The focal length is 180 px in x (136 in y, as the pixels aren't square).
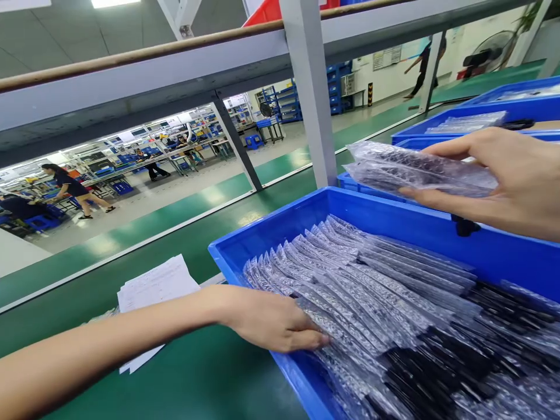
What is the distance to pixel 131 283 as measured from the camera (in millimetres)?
516

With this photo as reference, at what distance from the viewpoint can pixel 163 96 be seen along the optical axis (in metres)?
0.455

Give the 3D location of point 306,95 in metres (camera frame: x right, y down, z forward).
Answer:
(0.049, -0.300, 0.378)

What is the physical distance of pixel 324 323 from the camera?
293 millimetres

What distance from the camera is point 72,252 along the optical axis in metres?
1.029

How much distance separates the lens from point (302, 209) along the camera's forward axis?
1.562ft

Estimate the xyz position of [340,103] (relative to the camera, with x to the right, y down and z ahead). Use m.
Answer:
(1.822, -4.463, 6.272)

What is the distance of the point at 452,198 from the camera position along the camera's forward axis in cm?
19.3

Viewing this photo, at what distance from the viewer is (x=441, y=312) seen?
0.303 metres

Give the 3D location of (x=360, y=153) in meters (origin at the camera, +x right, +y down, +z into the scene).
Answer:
(0.071, -0.070, 0.187)

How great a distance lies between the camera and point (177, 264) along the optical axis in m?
0.549

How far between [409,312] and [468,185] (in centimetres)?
24.9

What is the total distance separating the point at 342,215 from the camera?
513mm

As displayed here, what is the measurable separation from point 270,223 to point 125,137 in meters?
6.102
